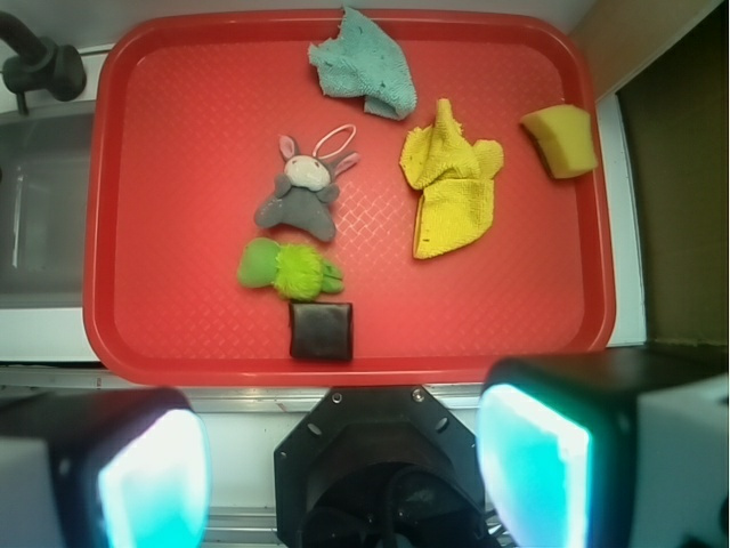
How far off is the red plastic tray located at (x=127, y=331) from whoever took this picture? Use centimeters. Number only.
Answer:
27.4
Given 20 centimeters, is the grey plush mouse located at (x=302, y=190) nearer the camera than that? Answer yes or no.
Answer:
No.
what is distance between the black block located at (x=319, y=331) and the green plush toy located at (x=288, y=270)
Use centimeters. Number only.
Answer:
4.8
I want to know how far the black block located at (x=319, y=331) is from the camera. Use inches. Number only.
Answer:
10.3
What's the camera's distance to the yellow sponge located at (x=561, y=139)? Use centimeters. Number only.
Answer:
26.3
